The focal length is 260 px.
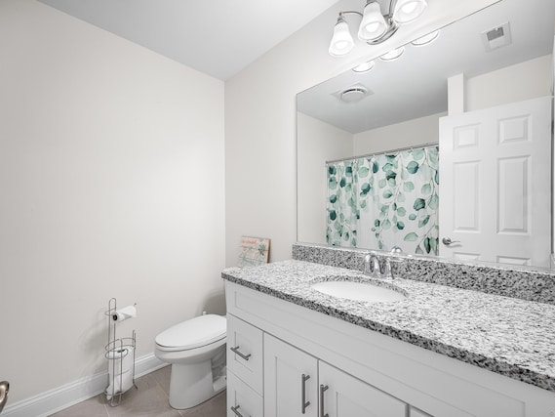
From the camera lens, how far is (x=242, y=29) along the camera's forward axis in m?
1.77

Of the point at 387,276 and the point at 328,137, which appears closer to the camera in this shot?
the point at 387,276

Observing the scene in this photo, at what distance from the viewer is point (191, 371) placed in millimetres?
1650

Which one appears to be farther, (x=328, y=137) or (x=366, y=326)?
(x=328, y=137)

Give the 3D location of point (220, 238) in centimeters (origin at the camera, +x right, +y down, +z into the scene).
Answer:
(-51, 28, 241)

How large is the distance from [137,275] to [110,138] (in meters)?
0.99

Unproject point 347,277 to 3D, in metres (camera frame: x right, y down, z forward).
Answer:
(0.35, 0.34, 1.27)

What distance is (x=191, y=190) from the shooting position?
2234 mm

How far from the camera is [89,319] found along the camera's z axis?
5.77 ft

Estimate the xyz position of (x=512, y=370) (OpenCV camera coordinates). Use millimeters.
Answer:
(463, 318, 493)

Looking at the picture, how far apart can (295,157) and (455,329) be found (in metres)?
1.35

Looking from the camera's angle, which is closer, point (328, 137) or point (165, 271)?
point (328, 137)

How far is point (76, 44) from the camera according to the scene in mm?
1726

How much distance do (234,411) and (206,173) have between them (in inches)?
67.3

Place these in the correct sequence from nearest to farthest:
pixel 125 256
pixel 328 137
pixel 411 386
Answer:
pixel 411 386
pixel 328 137
pixel 125 256

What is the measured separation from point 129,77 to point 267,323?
6.40ft

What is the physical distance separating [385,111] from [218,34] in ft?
4.27

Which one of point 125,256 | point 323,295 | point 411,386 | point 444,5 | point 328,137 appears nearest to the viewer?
point 411,386

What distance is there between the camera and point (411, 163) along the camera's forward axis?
48.5 inches

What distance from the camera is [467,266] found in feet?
3.33

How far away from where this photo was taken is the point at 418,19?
1208 mm

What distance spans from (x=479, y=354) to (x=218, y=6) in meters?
2.00

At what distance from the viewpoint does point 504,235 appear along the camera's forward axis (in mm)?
954
